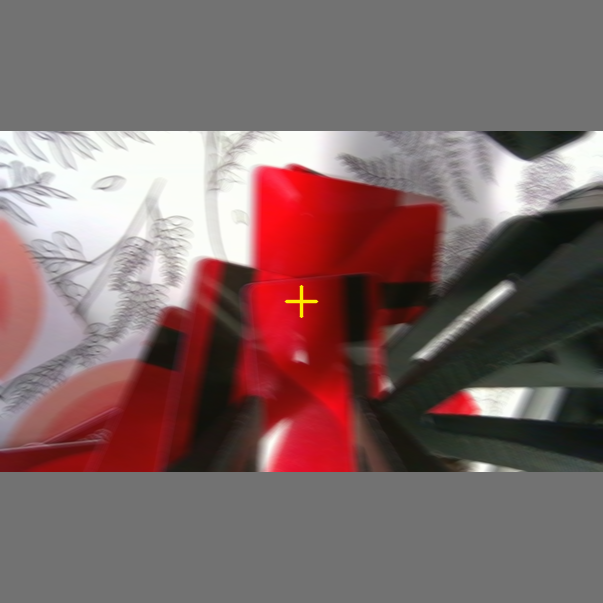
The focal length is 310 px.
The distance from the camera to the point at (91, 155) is 2.8 inches.
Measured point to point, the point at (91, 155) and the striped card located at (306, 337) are 3.0 inches apart.
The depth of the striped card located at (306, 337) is 4.1 inches.
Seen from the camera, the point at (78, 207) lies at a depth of 2.8 inches.
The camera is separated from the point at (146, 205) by 3.1 inches.
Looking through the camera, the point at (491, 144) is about 5.7 inches away.
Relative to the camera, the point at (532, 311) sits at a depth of 2.6 inches.
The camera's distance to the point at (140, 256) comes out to 3.2 inches.
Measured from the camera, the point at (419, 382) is 3.3 inches away.
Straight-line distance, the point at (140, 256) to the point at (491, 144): 6.3 inches.
